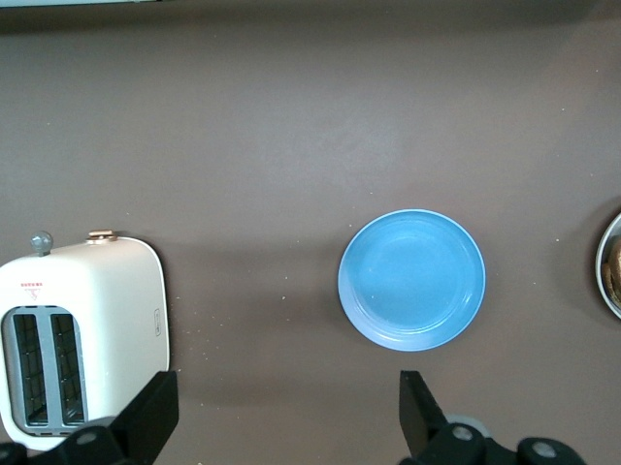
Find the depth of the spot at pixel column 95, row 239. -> The depth is 49.8 cm.
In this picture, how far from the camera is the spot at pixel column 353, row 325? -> Around 52.5 cm.
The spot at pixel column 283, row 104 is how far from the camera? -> 51.4 cm, roughly.
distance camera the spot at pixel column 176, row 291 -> I'd estimate 55.5 cm.
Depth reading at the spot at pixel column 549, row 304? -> About 52.7 cm.
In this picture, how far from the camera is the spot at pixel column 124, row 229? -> Its depth is about 54.8 cm.
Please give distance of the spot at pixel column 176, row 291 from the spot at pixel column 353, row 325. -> approx 26.5 cm
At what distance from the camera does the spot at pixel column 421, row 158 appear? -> Close to 51.3 cm.
